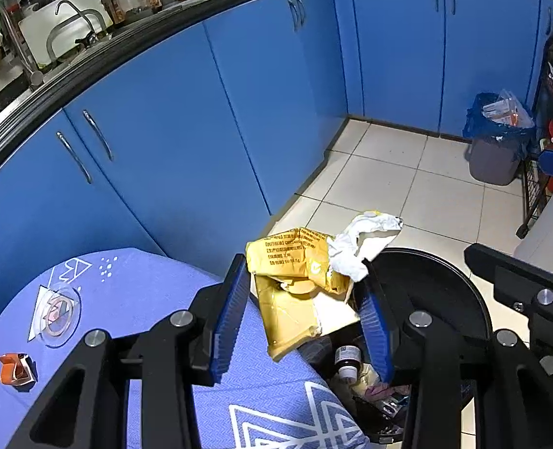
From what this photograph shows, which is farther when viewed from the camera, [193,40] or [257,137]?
[257,137]

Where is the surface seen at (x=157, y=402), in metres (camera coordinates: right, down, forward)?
(-0.026, 0.038, 0.052)

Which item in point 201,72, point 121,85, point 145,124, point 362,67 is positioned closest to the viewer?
point 121,85

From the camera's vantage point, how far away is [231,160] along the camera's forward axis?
2.632ft

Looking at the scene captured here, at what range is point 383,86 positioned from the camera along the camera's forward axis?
1.16 metres

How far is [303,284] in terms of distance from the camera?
0.350ft

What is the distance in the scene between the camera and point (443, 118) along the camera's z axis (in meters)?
1.09

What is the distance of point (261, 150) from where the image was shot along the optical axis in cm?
89.6

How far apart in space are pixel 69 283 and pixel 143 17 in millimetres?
817

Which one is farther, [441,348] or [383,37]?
[383,37]

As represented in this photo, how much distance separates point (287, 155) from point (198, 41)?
534mm

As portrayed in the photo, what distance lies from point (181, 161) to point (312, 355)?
496mm

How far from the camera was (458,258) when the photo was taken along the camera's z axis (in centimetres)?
82.6

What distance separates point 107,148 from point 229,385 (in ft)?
1.54

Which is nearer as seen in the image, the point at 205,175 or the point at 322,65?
the point at 205,175

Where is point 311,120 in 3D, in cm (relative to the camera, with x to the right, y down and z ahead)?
(12.9, -39.1, 107.0)

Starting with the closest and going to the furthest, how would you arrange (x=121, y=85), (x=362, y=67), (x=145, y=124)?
(x=121, y=85), (x=145, y=124), (x=362, y=67)

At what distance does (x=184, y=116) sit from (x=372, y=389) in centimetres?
65.8

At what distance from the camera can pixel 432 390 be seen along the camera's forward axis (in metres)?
0.05

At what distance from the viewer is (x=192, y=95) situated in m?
0.61

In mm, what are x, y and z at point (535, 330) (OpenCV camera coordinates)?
(85, 39, 67)

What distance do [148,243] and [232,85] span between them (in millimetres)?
442

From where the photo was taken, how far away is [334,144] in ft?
4.36
